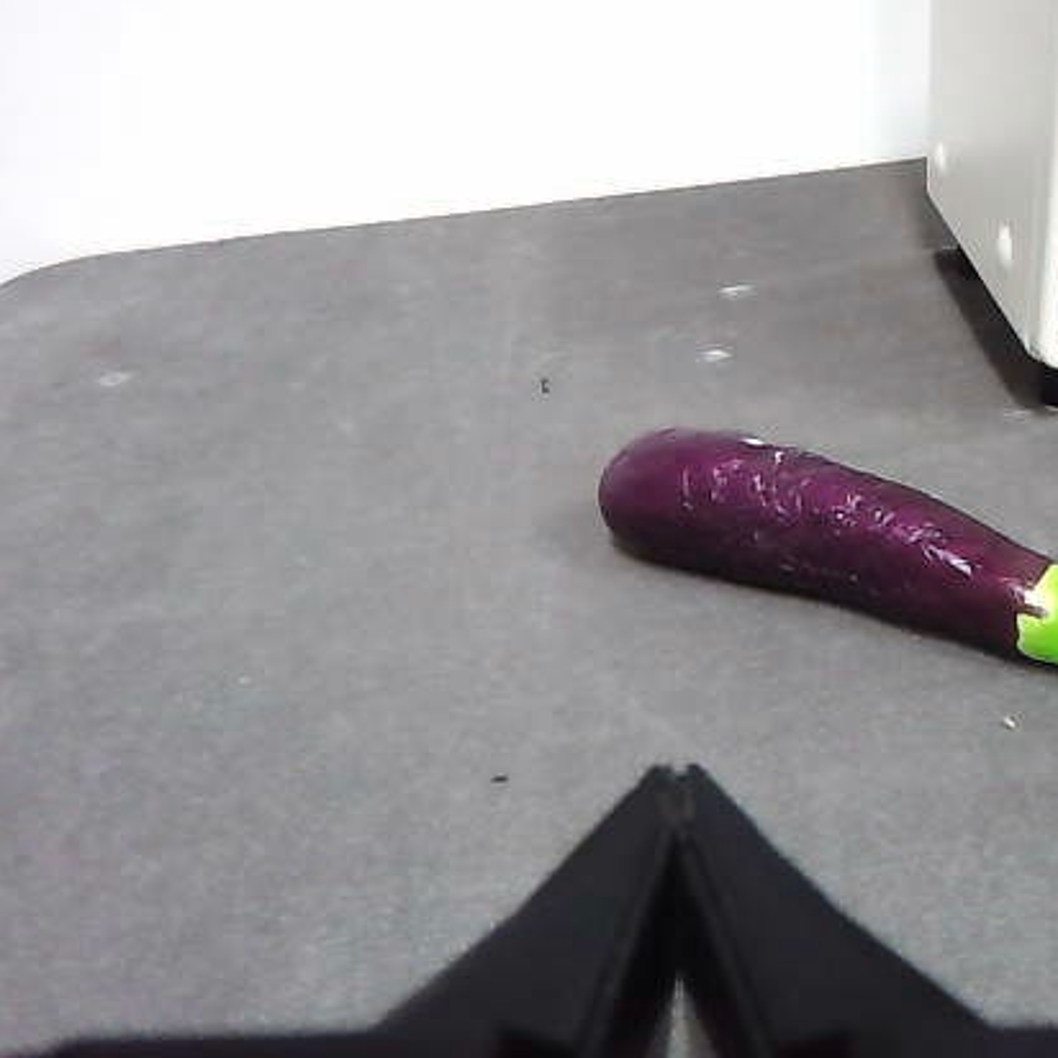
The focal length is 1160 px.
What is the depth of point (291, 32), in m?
0.68
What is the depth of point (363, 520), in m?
0.43
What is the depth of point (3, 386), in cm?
57.5
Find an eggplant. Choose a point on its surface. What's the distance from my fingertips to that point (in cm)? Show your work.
Where the fingertips would meet: at (683, 849), depth ≈ 12.3 cm
Eggplant: at (733, 504), depth ≈ 34.8 cm
Forward = object depth − fingertip depth = 34.8 − 12.3 = 22.5 cm
Right of the fingertips ≈ 1.7 cm
Down from the fingertips ≈ -4.9 cm
Straight-line distance = √(forward² + right² + down²) = √(22.5² + 1.7² + (-4.9)²) = 23.1 cm
